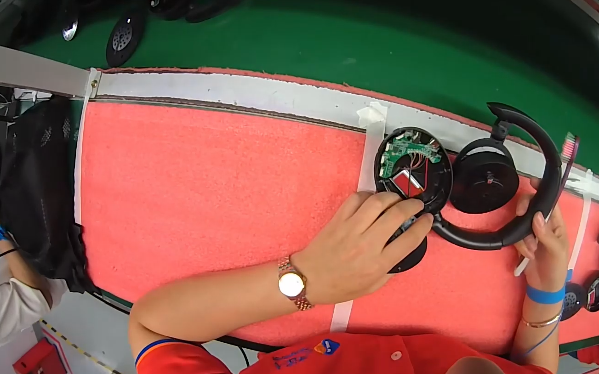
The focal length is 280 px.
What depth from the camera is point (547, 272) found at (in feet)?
0.71

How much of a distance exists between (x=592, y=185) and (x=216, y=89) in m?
0.56

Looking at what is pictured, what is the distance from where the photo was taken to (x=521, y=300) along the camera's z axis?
0.28 m

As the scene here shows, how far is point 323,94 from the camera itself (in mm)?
288

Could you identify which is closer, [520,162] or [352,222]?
[352,222]

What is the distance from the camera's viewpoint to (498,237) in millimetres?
252

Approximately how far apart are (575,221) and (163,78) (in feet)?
1.97

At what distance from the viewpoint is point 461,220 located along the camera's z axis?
27.9 cm

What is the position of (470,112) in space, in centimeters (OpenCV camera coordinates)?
(19.3, -9.0, 27.4)

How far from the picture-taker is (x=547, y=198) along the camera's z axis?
203mm

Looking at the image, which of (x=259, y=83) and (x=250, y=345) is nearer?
(x=259, y=83)

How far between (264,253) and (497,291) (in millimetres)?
304

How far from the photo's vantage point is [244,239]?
302mm

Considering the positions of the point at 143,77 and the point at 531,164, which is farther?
the point at 143,77

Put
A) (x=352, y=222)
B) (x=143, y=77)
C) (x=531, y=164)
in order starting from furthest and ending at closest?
(x=143, y=77)
(x=531, y=164)
(x=352, y=222)

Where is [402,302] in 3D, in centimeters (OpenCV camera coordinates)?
(11.7, 13.6, 29.4)

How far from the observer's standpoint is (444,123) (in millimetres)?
278

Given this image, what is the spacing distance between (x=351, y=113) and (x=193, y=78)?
18.9 centimetres

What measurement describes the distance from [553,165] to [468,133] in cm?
10.9

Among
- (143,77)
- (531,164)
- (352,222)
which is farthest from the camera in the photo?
(143,77)

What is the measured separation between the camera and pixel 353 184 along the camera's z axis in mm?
285

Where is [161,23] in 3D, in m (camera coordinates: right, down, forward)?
(-0.187, -0.208, 0.287)

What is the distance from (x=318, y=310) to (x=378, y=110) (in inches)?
9.22
